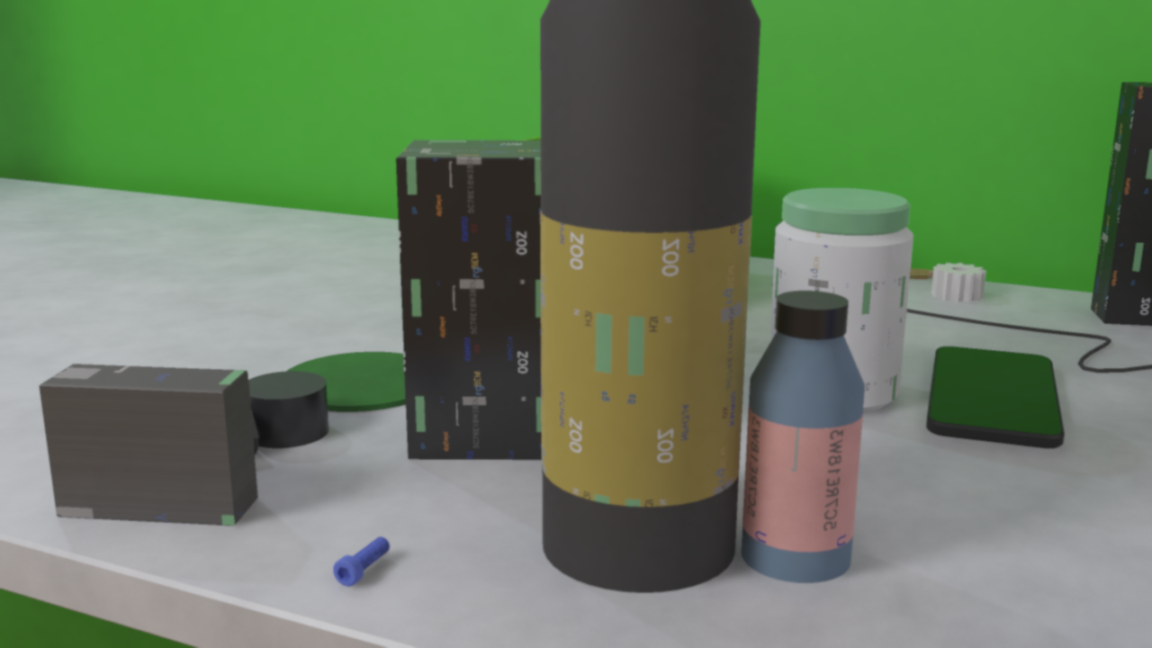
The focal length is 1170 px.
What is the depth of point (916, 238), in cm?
103.7
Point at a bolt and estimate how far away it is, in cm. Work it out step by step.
Location: (359, 562)
Edge pixels: (337, 580), (382, 536)
Size in pixels = √((382 - 337)² + (580 - 536)²) = 63 px
Real size ≈ 2.9 cm
Distance = focal length × real size / size in pixels = 1170 × 2.9 / 63 = 53.9 cm
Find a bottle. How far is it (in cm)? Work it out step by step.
Location: (803, 444)
Edge pixels: (793, 581), (813, 290)
Size in pixels = √((813 - 793)² + (581 - 290)²) = 292 px
Real size ≈ 12.5 cm
Distance = focal length × real size / size in pixels = 1170 × 12.5 / 292 = 50.1 cm
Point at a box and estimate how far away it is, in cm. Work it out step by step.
Location: (471, 298)
Edge pixels: (468, 140), (469, 459)
Size in pixels = √((469 - 468)² + (459 - 140)²) = 319 px
Real size ≈ 16.8 cm
Distance = focal length × real size / size in pixels = 1170 × 16.8 / 319 = 61.6 cm
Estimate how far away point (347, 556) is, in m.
0.50
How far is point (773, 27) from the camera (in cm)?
104.1
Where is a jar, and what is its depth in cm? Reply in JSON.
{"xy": [855, 266], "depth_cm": 66.3}
